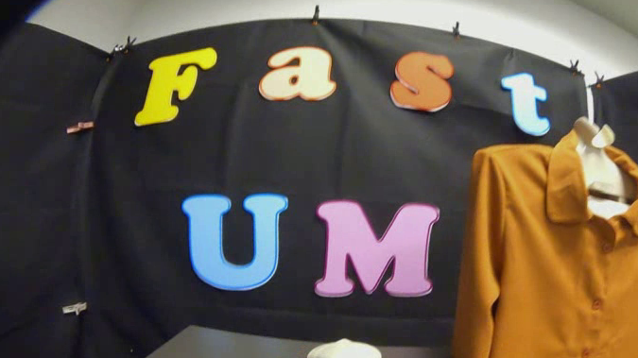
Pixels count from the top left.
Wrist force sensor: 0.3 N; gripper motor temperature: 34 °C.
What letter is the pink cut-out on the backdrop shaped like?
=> It is shaped like the letter M.
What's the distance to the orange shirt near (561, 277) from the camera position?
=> About 12.2 inches.
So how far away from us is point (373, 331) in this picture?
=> 32.3 inches.
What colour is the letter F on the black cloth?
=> The letter F is yellow.
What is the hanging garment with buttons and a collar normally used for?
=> It is normally worn as clothing on the upper body.
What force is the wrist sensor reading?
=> The wrist force sensor is reading 0.3 N.
